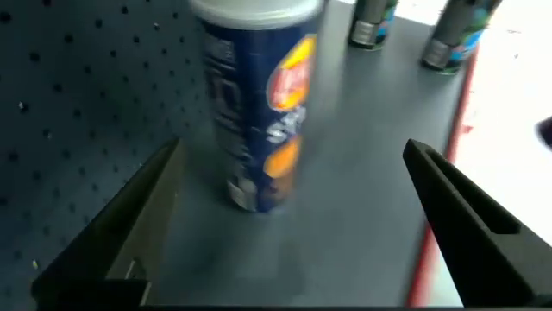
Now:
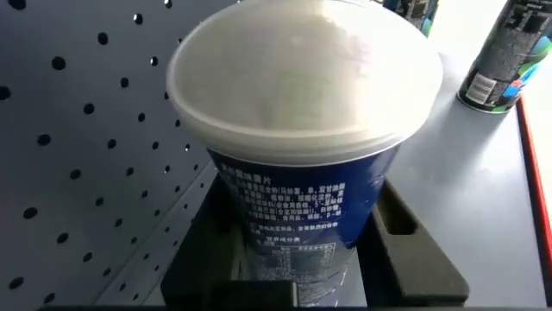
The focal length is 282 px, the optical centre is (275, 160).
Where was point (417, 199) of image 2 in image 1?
[362, 129]
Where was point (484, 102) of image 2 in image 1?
[437, 64]
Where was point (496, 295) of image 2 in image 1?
[399, 190]
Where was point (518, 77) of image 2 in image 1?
[461, 43]
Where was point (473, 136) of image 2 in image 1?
[421, 90]
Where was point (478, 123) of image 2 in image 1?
[430, 82]
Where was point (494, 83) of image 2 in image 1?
[445, 47]
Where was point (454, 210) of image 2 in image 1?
[388, 138]
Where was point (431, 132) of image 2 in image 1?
[388, 85]
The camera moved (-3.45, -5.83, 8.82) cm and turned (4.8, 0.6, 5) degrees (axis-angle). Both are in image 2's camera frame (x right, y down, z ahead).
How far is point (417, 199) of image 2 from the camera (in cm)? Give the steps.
Same point in image 1: (362, 129)
Lens distortion: small
Without the rotation = (362, 129) rotated by (-4.8, -0.6, -5) degrees = (356, 146)
Parallax in x = 356 - 417 = -61 px
Pixels from centre = 356 - 275 = 81 px
Depth = (focal length * move right - pixels from centre * move ahead) / parallax = (282 * (-3.45) - 81 * 8.82) / (-61) = (-972.9 - 714.42) / (-61) = -1687.32 / (-61) = 27.7 cm
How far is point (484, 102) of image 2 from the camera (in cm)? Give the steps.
Same point in image 1: (437, 64)
Lens distortion: small
Without the rotation = (437, 64) rotated by (-4.8, -0.6, -5) degrees = (421, 77)
Parallax in x = 421 - 484 = -63 px
Pixels from centre = 421 - 275 = 146 px
Depth = (focal length * move right - pixels from centre * move ahead) / parallax = (282 * (-3.45) - 146 * 8.82) / (-63) = (-972.9 - 1287.72) / (-63) = -2260.62 / (-63) = 35.9 cm
